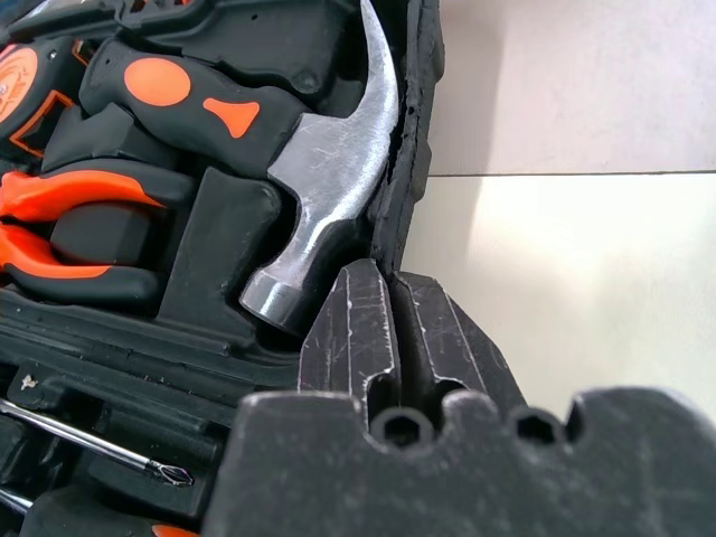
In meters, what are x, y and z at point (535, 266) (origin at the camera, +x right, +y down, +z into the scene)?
(0.050, 0.001, 0.124)

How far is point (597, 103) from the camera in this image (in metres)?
0.137

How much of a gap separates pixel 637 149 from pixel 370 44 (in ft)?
0.274

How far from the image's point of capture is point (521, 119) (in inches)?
5.65

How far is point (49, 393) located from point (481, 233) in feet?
0.395

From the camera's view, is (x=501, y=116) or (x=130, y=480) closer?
(x=130, y=480)

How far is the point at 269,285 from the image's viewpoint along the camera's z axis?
4.12 inches

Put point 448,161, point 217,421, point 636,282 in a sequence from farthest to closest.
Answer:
point 448,161
point 636,282
point 217,421

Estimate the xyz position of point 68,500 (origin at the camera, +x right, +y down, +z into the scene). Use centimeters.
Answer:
(-6.2, 5.1, 9.3)

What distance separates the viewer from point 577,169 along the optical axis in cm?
13.1

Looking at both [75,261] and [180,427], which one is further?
[75,261]

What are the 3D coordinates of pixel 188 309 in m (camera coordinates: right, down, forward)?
(-0.042, 0.011, 0.111)

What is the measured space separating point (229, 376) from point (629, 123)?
132 millimetres

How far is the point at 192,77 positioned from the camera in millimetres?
142

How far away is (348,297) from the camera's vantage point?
0.070m

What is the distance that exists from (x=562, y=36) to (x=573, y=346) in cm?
10.6

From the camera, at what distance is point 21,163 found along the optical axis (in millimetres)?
176

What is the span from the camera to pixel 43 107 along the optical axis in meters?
0.173

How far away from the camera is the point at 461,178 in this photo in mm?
142

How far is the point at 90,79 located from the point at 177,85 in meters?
0.048

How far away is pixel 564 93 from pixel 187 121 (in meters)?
0.120

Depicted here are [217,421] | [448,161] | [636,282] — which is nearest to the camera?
[217,421]
